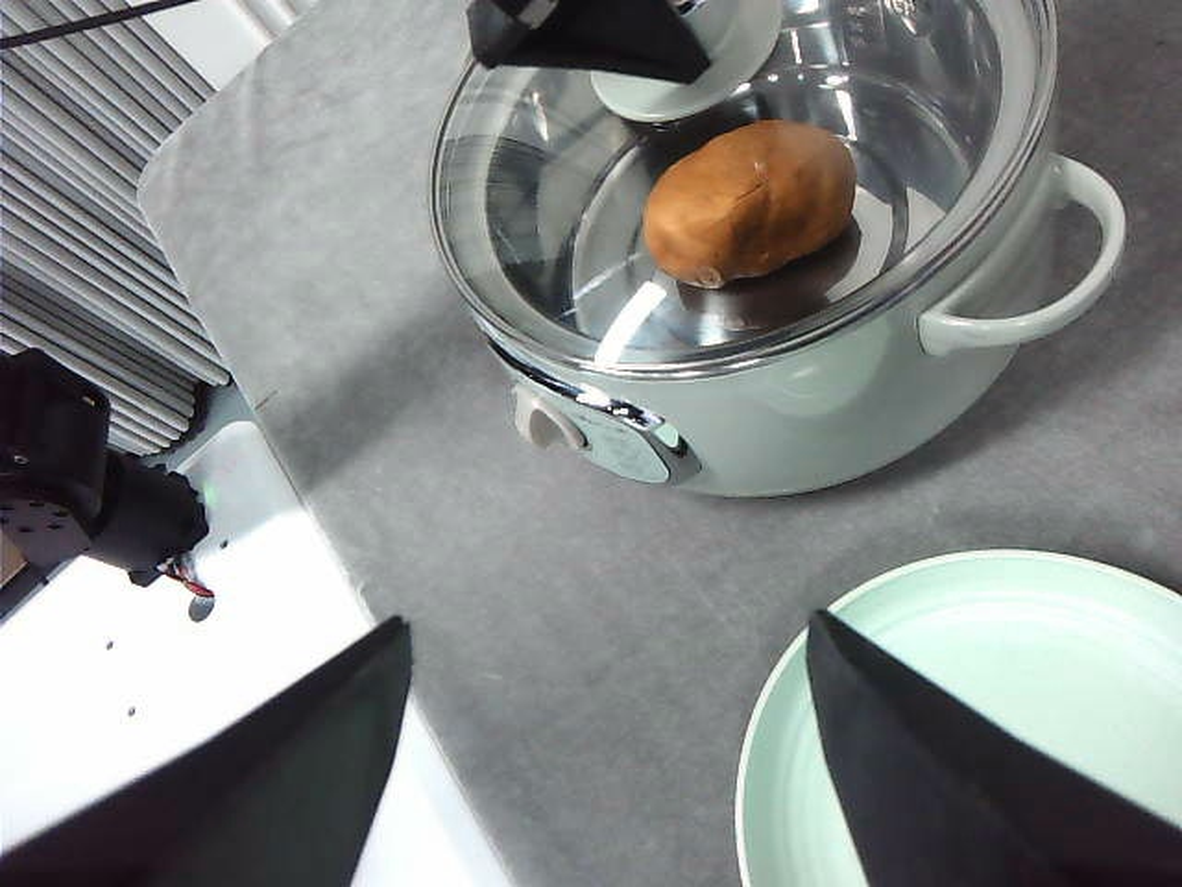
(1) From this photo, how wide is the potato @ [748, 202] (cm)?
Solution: 6.3
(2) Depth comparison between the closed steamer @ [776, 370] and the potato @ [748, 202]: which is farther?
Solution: potato
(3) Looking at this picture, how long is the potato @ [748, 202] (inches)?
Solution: 3.7
